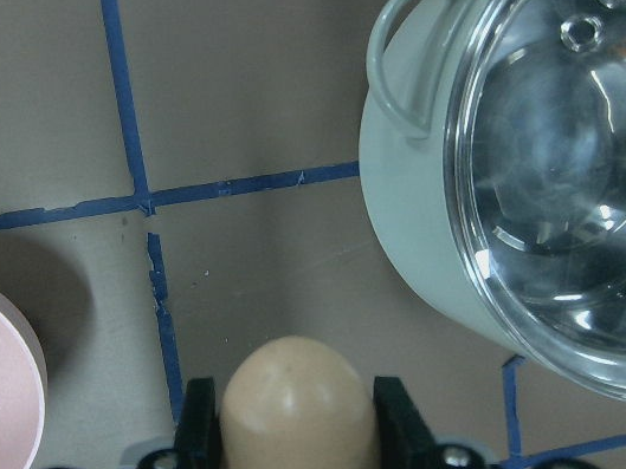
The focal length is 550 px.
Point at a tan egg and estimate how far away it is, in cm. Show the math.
Location: (298, 421)
Edges: (220, 417), (374, 417)
Apparent span = 374 - 220 = 154 px
Actual span ≈ 4.2 cm
Distance from the camera = focal length * actual span / apparent span = 550 * 4.2 / 154 = 15.0 cm
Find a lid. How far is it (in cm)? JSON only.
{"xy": [535, 167], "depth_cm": 33.4}
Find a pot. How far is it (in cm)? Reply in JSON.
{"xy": [492, 128], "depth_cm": 32.6}
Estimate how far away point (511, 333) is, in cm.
25.1
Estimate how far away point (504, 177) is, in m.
0.332
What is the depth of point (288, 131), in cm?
35.8
